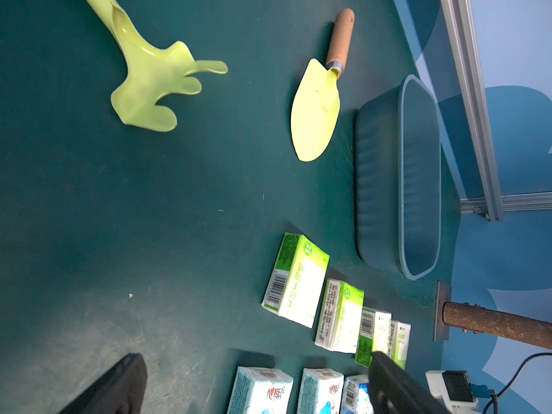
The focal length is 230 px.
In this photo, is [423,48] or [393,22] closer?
[393,22]

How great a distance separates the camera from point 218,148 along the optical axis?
7.38 inches

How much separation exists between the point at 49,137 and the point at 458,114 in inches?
30.64

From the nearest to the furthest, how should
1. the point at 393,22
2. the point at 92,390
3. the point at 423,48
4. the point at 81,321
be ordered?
the point at 92,390
the point at 81,321
the point at 393,22
the point at 423,48

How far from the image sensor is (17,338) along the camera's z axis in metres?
0.103

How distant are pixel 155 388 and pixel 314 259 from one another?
15.9 centimetres

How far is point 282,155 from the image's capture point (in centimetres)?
23.7

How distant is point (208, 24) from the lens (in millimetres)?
184

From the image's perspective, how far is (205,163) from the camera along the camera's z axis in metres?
0.178

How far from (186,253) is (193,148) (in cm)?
7.4

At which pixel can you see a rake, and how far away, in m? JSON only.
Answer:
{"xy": [149, 82], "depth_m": 0.147}

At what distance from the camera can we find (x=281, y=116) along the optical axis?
23.7cm

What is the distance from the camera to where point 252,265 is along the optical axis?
0.207 metres

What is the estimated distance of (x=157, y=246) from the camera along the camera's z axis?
0.497 feet

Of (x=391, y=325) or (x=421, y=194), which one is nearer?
(x=391, y=325)

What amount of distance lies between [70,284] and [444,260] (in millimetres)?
804

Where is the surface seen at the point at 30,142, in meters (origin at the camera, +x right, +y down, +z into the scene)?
(-0.127, -0.031, 0.111)

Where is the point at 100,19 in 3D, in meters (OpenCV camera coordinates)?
(-0.104, -0.103, 0.135)
